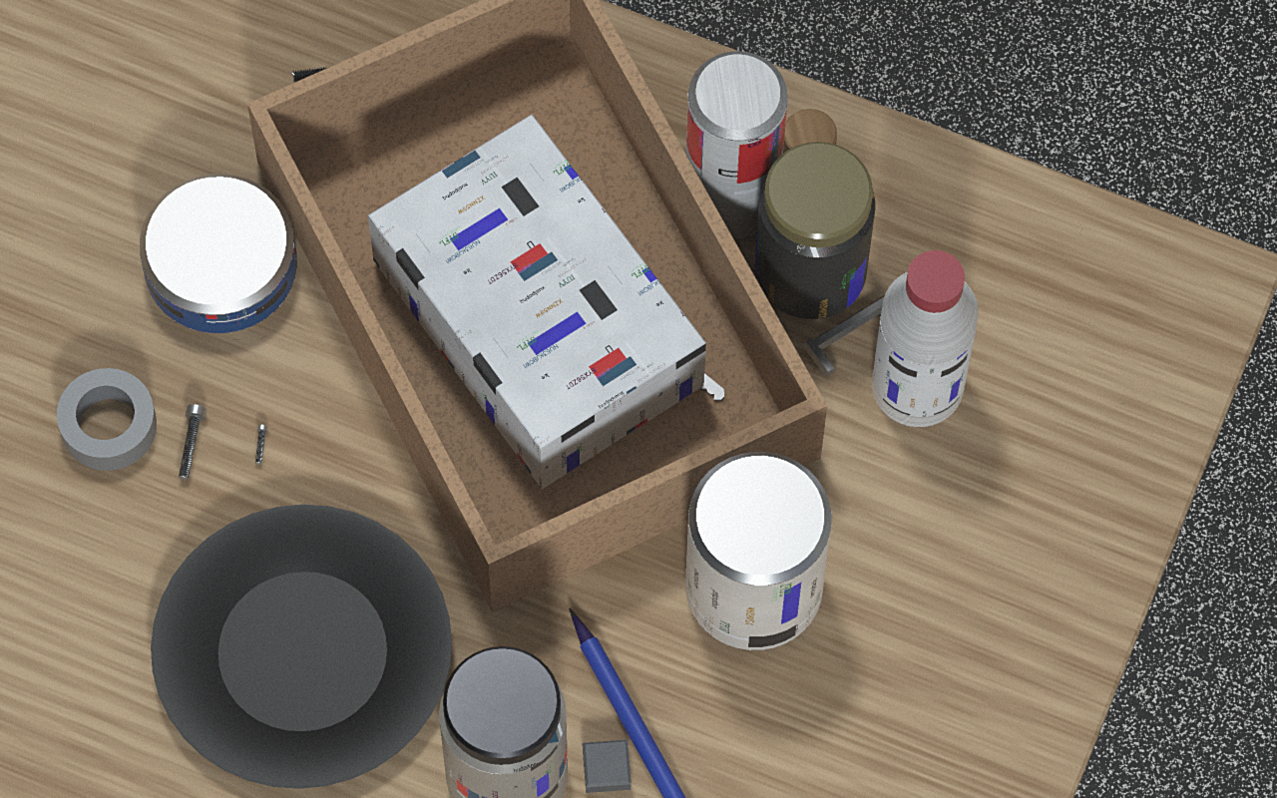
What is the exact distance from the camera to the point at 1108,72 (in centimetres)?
327.4

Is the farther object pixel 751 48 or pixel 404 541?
pixel 751 48

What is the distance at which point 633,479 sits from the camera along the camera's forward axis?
2.37m

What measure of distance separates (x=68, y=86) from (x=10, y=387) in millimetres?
186

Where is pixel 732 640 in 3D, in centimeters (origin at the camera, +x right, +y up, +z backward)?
(5.0, -12.9, -232.6)

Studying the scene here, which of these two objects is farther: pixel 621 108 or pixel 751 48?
pixel 751 48

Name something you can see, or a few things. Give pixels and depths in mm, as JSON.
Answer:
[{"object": "plate", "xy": [300, 646], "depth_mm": 2334}, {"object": "hex key", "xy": [837, 333], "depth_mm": 2403}]

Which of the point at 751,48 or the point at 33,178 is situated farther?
the point at 751,48

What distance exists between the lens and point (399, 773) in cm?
231.2

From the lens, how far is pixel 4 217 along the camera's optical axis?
2.44 metres

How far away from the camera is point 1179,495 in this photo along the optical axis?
2.38 meters

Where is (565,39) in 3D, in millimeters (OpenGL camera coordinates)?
(-42, 204, -2477)

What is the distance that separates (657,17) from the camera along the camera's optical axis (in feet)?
10.79

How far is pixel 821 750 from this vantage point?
2.32m

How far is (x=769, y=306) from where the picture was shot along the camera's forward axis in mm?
2335

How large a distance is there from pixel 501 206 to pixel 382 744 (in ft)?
0.98

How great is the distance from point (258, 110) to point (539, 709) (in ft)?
1.30

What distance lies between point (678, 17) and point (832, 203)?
0.99 metres
